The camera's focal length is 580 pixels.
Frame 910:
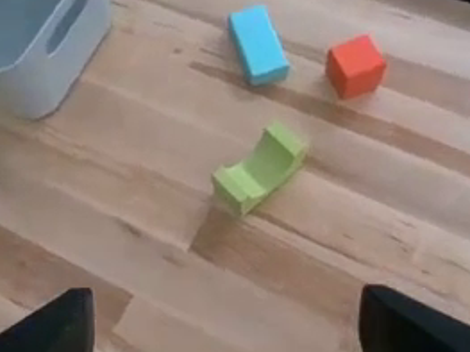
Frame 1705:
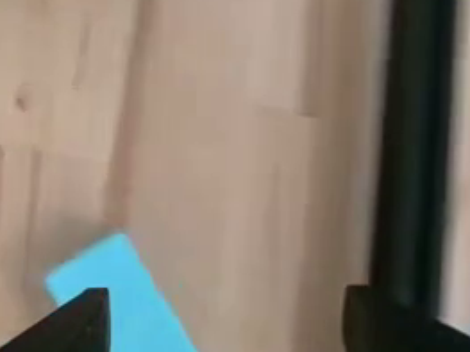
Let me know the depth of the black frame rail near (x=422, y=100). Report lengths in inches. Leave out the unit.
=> 8.7
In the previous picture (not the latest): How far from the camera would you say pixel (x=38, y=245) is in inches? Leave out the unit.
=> 16.2
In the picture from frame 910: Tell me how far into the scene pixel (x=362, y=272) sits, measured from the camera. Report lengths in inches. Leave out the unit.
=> 15.7
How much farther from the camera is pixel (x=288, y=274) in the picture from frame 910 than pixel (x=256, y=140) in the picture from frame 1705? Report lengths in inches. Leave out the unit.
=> 7.3
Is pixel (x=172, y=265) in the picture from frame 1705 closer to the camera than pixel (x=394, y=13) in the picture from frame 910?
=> yes
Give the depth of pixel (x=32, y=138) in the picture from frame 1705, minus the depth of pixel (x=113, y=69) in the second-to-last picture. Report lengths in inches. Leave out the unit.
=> -10.8
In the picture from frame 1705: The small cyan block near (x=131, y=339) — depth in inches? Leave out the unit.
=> 7.0
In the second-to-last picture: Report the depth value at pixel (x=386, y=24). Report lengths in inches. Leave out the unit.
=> 18.8
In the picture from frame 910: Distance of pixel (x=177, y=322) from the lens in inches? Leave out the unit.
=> 15.3
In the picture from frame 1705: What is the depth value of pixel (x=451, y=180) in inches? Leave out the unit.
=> 8.5
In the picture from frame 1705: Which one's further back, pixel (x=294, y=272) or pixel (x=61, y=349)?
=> pixel (x=294, y=272)
